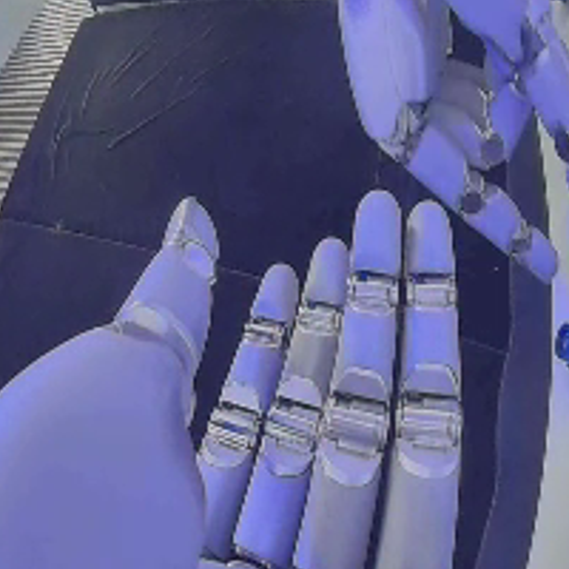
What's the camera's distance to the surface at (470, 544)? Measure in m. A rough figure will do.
0.58
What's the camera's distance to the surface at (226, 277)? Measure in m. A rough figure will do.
0.77
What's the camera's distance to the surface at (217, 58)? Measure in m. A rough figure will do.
1.05
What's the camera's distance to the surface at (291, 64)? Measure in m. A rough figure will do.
1.01
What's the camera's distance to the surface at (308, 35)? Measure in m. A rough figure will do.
1.06
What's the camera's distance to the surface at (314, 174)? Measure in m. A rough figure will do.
0.86
